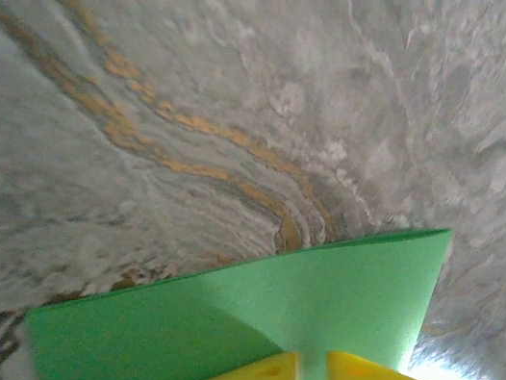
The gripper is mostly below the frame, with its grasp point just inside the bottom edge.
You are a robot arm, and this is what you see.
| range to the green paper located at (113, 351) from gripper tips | 0.048 metres |
